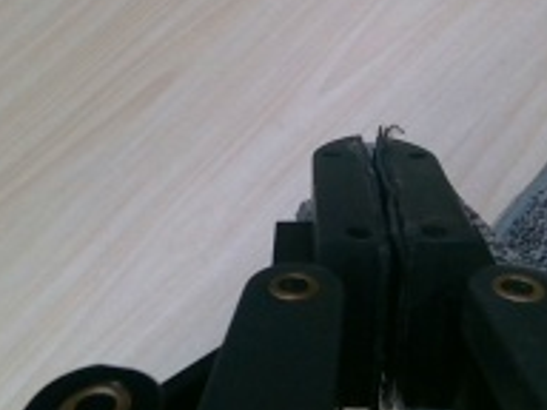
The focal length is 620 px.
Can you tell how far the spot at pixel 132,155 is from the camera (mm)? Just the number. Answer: 258
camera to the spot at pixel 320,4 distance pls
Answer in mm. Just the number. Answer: 257
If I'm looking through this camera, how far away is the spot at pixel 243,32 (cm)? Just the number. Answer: 26.3
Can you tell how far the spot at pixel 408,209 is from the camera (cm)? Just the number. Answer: 8.8
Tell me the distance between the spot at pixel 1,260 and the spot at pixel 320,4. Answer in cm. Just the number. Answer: 16.8
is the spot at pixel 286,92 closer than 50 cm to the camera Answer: yep
